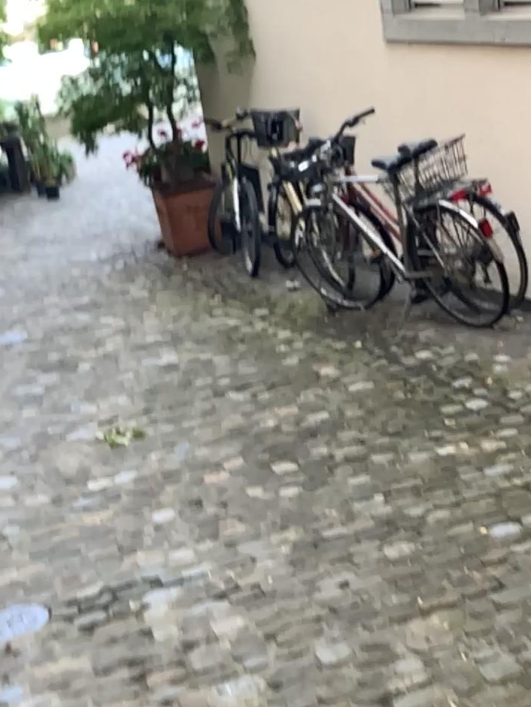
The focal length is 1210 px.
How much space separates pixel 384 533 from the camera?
12.0ft

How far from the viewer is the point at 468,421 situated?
4.59 metres

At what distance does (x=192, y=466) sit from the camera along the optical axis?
14.8ft

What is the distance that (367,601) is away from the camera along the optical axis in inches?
127

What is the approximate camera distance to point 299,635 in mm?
3110

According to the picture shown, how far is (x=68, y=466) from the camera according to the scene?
4688mm
